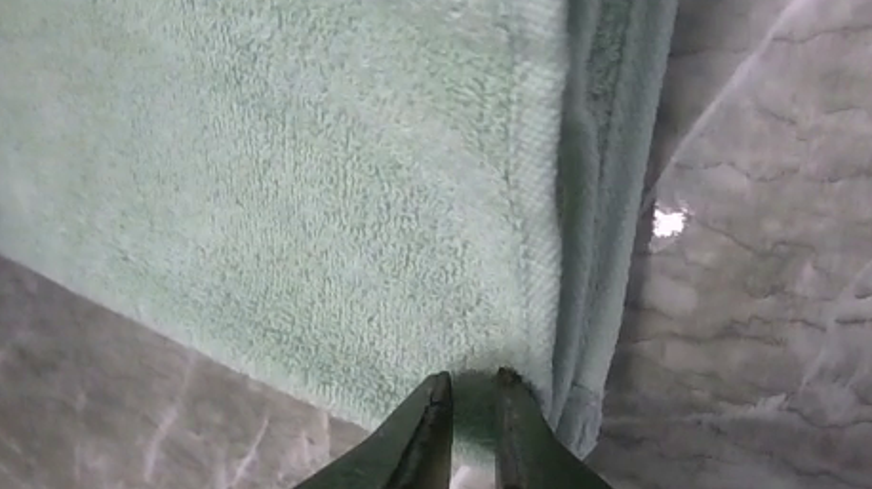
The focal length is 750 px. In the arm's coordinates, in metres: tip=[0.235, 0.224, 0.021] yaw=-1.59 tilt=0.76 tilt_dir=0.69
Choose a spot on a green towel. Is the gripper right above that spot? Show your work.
Green towel: at (307, 107)
Where the gripper would land: (474, 393)
Offset right in the picture ≈ -0.040 m
Offset up in the picture ≈ 0.053 m
Picture right, in the arm's axes = (cos(yaw), sin(yaw)) = (cos(-1.59), sin(-1.59)) = (-0.019, -1.000)
Picture up, in the arm's axes = (-sin(yaw), cos(yaw)) = (1.000, -0.019)
Move = offset right · picture right + offset up · picture up = -0.040 · (-0.019, -1.000) + 0.053 · (1.000, -0.019) = (0.054, 0.039) m
New position = tip + move = (0.235, 0.224) + (0.054, 0.039) = (0.289, 0.263) m
Length of the move = √(0.054² + 0.039²) = 0.067 m
Lined up (within 0.02 m)? 0.067 ≥ 0.02, so no
